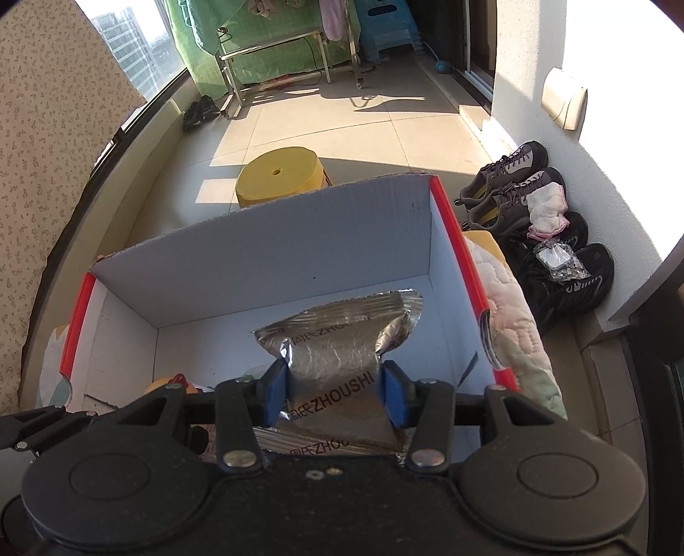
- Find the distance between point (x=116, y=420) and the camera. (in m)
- 0.06 meters
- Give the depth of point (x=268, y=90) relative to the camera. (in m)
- 1.47 meters
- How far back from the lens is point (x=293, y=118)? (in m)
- 1.22 meters
